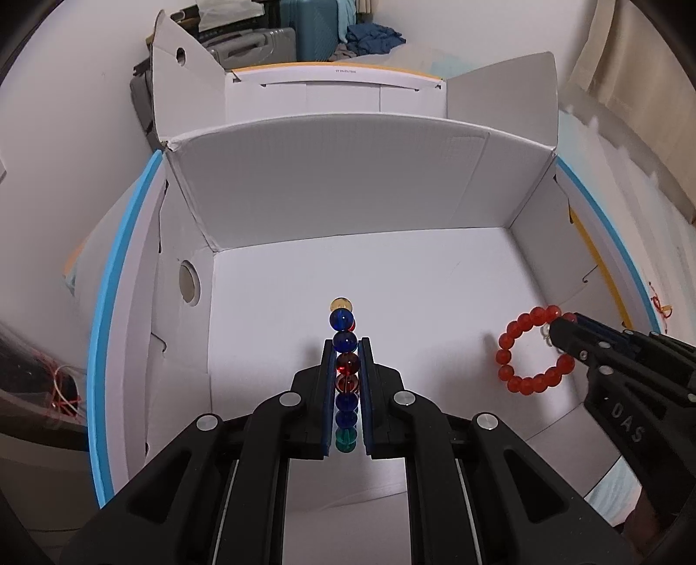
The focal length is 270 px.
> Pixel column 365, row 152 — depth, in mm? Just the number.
175
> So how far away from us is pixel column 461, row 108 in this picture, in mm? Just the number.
321
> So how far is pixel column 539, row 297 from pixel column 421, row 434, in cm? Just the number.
26.0
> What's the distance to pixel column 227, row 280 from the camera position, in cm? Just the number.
21.8
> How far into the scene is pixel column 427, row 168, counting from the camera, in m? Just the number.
0.196
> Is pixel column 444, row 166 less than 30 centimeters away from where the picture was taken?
yes
